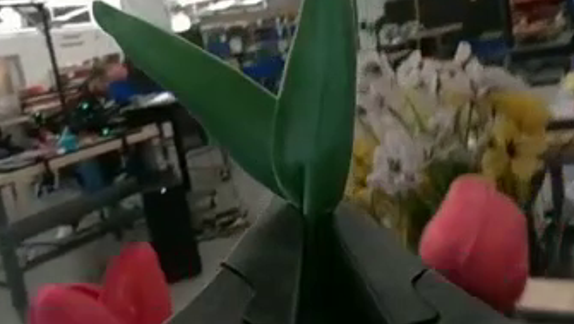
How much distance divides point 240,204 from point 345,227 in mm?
4354

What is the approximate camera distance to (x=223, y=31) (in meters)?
5.291

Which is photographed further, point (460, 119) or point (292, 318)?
point (460, 119)

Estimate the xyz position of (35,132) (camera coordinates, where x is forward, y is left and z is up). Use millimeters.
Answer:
(3829, 1781, 205)

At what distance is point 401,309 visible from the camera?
0.066 meters

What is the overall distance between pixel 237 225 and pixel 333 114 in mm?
4085

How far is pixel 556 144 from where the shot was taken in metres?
1.455

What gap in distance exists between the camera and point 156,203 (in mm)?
3415

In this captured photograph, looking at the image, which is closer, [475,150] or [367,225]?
[367,225]

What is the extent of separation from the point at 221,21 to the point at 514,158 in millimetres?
5186

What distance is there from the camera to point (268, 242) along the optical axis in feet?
0.273

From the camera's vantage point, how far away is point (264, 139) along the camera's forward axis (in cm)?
10.3

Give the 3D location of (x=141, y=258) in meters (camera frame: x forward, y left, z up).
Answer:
(0.208, 0.055, -0.036)

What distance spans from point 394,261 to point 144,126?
4.159 m

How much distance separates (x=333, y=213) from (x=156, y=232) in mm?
3459

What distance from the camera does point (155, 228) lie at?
11.248ft

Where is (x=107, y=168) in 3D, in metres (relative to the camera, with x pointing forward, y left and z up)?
(3.942, 1.295, -0.048)

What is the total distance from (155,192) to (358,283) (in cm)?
344.3

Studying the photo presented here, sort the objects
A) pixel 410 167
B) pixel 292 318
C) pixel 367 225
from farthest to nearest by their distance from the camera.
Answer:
1. pixel 410 167
2. pixel 367 225
3. pixel 292 318

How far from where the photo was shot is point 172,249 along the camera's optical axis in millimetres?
3455

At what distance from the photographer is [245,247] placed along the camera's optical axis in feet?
0.269

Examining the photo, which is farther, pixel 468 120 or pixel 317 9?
pixel 468 120

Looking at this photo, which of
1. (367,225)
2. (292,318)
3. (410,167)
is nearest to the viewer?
(292,318)
